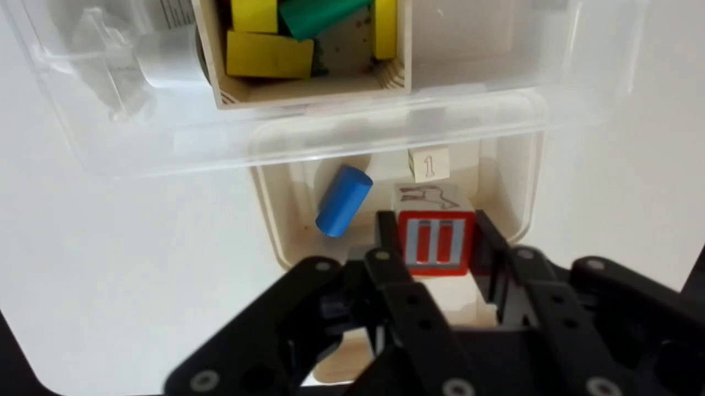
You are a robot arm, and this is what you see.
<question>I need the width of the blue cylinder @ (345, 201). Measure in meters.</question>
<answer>roughly 0.038 m</answer>
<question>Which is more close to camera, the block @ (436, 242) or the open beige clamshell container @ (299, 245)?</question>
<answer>the block</answer>
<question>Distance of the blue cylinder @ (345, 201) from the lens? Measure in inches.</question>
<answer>roughly 14.6 in</answer>
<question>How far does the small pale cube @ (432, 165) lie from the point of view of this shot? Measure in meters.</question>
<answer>roughly 0.384 m</answer>
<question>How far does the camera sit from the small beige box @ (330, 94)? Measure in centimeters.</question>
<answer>roughly 27.9 cm</answer>
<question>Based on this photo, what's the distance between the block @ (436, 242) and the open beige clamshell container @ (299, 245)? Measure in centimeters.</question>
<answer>roughly 25.0 cm</answer>
